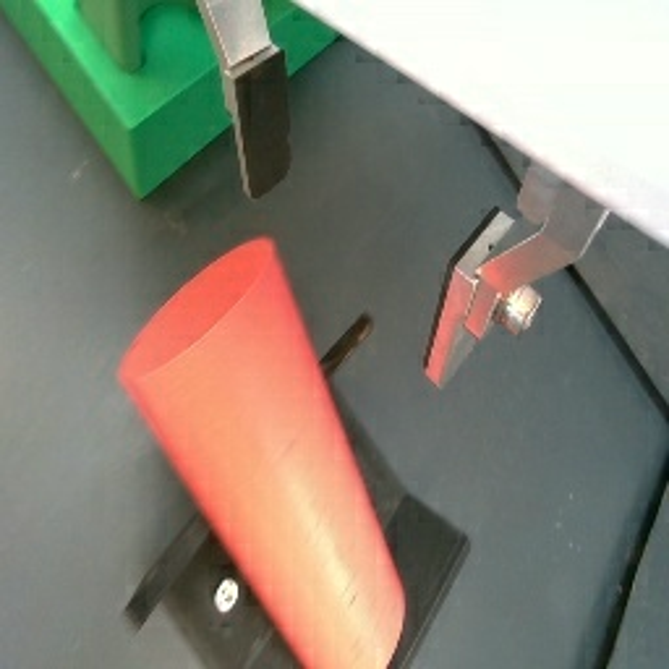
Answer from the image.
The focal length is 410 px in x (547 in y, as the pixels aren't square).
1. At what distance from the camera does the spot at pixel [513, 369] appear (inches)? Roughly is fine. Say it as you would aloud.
eleven inches
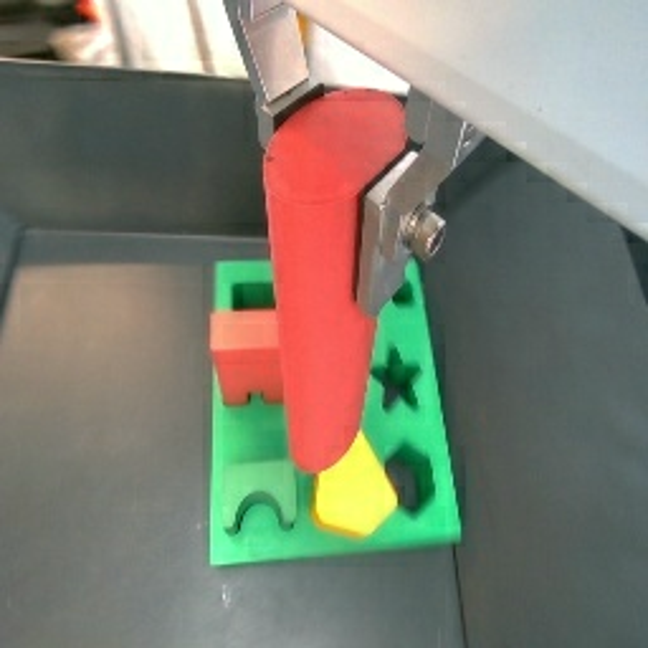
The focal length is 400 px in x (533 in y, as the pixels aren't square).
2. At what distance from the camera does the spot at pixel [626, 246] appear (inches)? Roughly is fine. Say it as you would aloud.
fourteen inches
